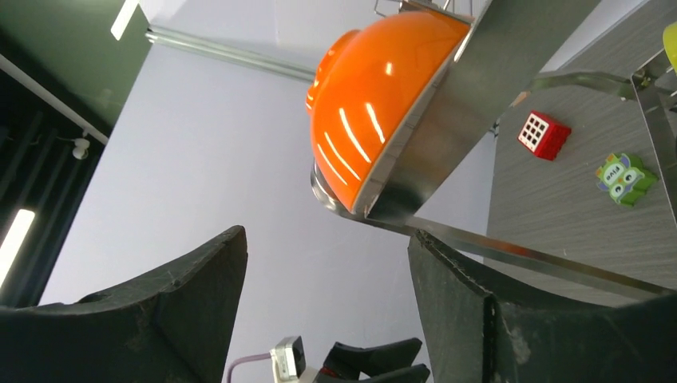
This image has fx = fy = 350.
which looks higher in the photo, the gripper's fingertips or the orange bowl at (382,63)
the orange bowl at (382,63)
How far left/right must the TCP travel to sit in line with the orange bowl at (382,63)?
right 0.023 m
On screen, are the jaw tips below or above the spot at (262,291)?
above
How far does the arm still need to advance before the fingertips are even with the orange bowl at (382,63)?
roughly 0.050 m
